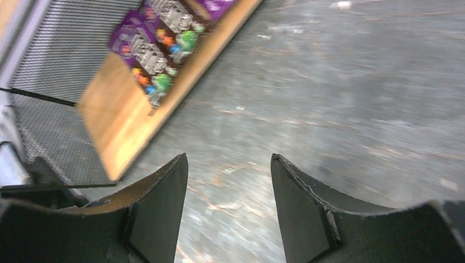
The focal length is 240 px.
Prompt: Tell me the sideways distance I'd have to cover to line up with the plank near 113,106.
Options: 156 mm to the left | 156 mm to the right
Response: 156 mm to the left

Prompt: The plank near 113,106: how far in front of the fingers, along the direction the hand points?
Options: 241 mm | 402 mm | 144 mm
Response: 144 mm

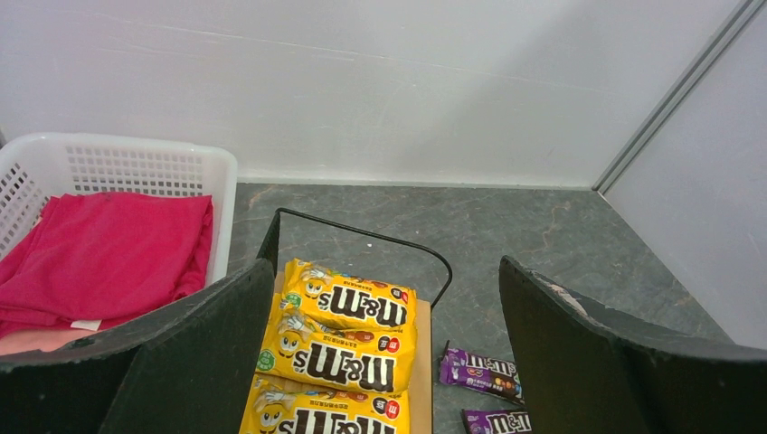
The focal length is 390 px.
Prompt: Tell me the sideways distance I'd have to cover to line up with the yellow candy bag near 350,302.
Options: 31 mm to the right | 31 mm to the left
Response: 31 mm to the left

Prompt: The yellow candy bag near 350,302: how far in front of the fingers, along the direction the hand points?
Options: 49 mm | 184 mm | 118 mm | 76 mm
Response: 76 mm

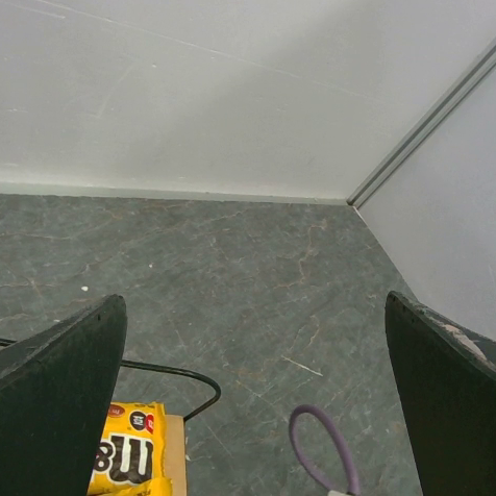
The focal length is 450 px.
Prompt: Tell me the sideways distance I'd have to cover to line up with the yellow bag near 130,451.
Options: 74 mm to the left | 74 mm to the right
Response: 74 mm to the left

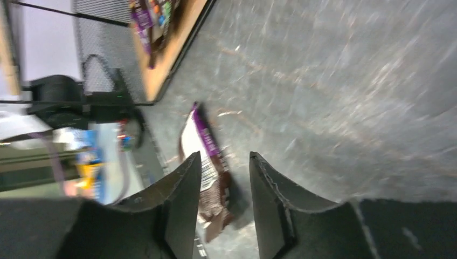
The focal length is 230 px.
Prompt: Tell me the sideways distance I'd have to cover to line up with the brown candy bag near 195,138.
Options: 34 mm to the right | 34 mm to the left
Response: 34 mm to the left

